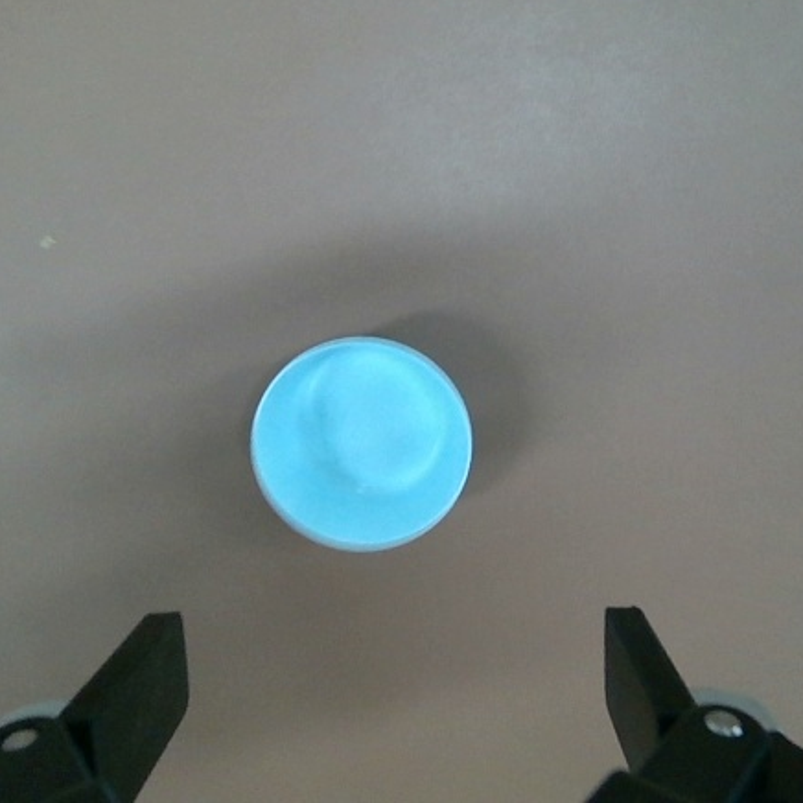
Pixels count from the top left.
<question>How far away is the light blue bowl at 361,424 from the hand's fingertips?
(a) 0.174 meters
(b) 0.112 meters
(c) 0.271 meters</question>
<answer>(c) 0.271 meters</answer>
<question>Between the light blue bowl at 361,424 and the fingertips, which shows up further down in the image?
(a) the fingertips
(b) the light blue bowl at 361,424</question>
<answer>(a) the fingertips</answer>
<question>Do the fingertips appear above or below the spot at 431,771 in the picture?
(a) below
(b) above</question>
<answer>(b) above</answer>
